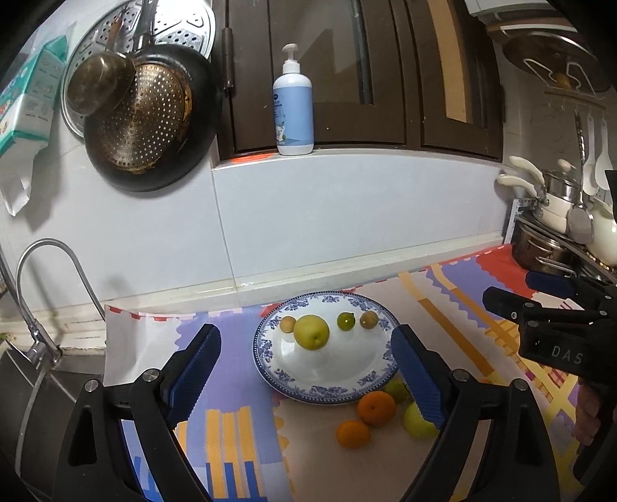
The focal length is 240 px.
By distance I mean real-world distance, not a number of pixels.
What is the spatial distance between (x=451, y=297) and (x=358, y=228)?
0.227m

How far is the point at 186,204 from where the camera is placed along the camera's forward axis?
0.317m

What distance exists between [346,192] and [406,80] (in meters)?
0.294

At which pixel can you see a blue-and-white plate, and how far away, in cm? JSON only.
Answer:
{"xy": [370, 382], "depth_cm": 25.6}

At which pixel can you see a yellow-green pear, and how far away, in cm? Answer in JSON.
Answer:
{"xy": [310, 331], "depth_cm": 30.6}

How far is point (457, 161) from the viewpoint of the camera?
1.258 ft

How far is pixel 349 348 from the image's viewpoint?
1.050ft

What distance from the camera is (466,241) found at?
1.591 ft

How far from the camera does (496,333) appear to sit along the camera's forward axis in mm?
293

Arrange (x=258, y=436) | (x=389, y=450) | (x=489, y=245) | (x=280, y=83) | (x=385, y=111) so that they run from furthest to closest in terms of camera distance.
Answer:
(x=489, y=245) → (x=385, y=111) → (x=280, y=83) → (x=258, y=436) → (x=389, y=450)

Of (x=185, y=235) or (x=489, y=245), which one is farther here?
(x=489, y=245)

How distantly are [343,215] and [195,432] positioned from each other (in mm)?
386

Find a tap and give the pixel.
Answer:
(42, 336)

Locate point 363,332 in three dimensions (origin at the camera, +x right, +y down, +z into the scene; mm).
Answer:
(87, 107, 342)

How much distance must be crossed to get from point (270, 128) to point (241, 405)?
16.38 inches

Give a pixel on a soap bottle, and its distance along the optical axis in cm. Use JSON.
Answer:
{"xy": [293, 112], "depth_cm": 29.7}

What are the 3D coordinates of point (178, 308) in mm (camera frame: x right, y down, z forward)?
(-228, 83, 377)

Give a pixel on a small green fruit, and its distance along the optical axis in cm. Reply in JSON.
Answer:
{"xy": [346, 320], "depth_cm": 34.3}

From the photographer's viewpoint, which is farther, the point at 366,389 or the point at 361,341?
the point at 361,341

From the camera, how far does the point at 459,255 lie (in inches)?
19.04

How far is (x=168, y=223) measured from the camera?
323mm

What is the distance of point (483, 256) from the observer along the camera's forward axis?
48.8 centimetres
